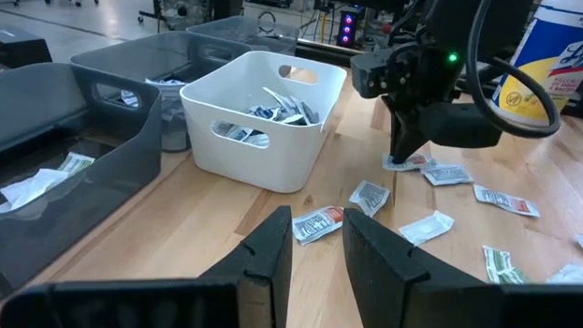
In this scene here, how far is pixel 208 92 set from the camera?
1.055 ft

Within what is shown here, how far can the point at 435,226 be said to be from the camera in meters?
0.284

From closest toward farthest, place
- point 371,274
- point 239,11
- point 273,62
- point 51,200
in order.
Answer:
point 371,274
point 51,200
point 273,62
point 239,11

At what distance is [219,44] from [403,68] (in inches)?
11.21

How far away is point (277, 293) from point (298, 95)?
361mm

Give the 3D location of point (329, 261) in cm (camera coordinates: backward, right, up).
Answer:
(-23.8, 3.0, -7.7)

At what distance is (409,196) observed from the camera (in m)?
0.316

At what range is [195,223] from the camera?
0.255m

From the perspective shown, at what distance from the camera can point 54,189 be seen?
0.195 metres

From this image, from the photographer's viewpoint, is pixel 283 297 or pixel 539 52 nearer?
pixel 283 297

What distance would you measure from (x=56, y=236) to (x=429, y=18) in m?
0.319

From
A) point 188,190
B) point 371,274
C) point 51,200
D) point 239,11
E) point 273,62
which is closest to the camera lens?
point 371,274

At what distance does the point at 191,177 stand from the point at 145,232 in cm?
7.4

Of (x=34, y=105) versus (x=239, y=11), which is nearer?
(x=34, y=105)

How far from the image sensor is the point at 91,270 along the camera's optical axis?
0.697 ft

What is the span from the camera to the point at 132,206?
0.262 meters

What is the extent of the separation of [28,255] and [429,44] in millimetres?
336

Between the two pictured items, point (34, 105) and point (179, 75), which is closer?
point (34, 105)

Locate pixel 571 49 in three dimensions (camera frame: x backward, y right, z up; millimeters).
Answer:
(-441, 411, 169)

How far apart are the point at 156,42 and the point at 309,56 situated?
341 mm

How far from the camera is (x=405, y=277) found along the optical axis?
61mm

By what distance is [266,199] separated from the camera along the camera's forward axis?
0.945 feet

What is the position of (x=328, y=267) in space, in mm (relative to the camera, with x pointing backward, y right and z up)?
(-234, 29, -80)
